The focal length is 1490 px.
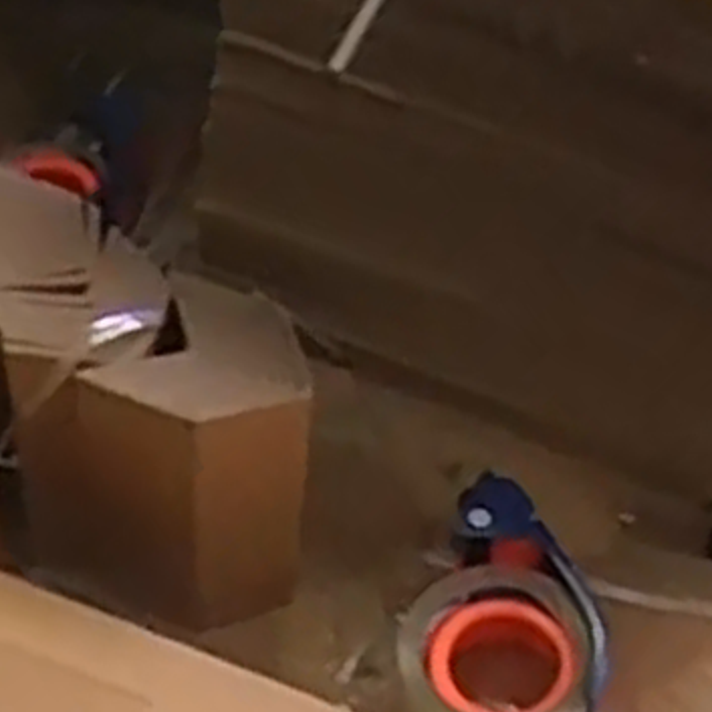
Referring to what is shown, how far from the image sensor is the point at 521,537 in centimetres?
80.6

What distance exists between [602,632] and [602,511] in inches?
5.17

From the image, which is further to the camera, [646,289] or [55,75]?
[55,75]

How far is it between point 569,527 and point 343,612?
0.153 metres

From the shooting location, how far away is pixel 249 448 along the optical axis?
2.382 feet

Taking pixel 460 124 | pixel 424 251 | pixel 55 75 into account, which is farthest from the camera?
pixel 55 75

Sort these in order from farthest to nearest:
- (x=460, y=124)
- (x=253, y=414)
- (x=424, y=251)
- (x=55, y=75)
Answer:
(x=55, y=75) > (x=424, y=251) > (x=460, y=124) > (x=253, y=414)

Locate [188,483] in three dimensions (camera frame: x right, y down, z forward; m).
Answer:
(-0.080, 0.061, 0.728)

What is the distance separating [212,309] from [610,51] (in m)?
0.232

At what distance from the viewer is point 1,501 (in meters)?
0.812

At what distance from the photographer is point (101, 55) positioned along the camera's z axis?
3.465 ft

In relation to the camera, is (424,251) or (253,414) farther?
(424,251)

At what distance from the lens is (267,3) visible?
31.84 inches

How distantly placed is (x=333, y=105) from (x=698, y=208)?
212 millimetres

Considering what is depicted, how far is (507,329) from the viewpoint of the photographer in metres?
0.885

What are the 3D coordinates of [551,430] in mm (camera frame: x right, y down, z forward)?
(122, 47, 923)

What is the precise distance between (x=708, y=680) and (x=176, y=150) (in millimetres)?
514

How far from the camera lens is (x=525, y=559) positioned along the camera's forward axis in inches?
31.69

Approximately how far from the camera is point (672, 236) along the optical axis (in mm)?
774

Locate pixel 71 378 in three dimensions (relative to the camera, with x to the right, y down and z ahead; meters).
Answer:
(-0.133, 0.010, 0.716)

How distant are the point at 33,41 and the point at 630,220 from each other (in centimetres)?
47.2

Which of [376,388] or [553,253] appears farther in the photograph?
[376,388]

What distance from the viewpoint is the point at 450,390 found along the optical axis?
93.7 centimetres
